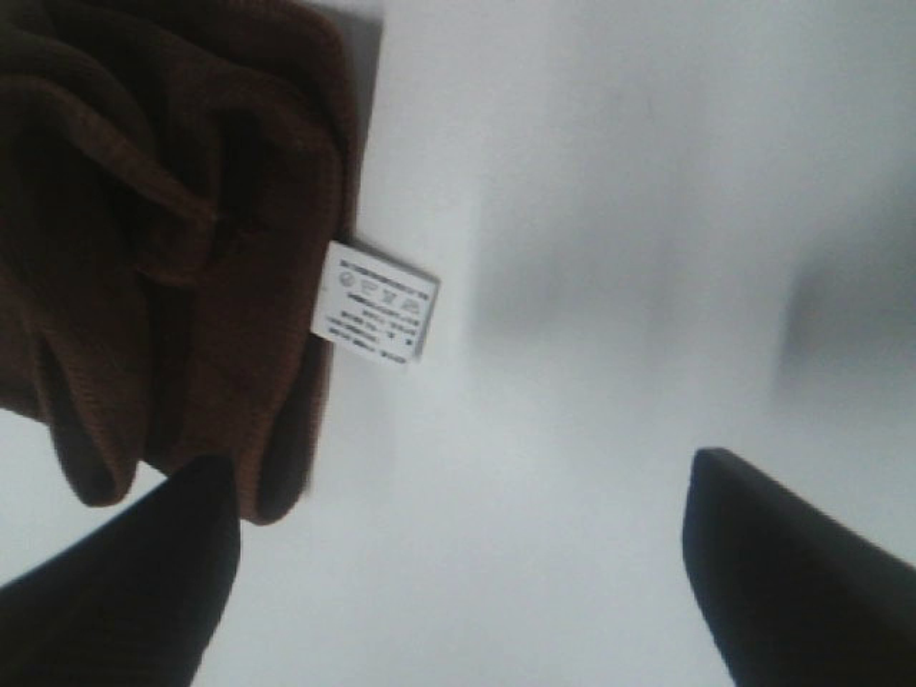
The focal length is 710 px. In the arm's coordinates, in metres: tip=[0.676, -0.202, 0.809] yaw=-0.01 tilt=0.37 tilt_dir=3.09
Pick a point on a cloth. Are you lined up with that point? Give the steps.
Cloth: at (176, 132)
Spot straight below the gripper: (533, 384)
Error right in the picture ≈ -0.084 m
Error up in the picture ≈ 0.053 m
Picture right, in the arm's axes = (cos(yaw), sin(yaw)) = (cos(-0.01), sin(-0.01)) = (1.000, -0.010)
Picture up, in the arm's axes = (-sin(yaw), cos(yaw)) = (0.010, 1.000)
Move = error right · picture right + error up · picture up = -0.084 · (1.000, -0.010) + 0.053 · (0.010, 1.000) = (-0.083, 0.054) m
Target = tip + move = (0.676, -0.202) + (-0.083, 0.054) = (0.593, -0.148) m
Distance to move = √((-0.083)² + 0.054²) = 0.099 m
Lined up (within 0.02 m)? 0.099 ≥ 0.02, so no
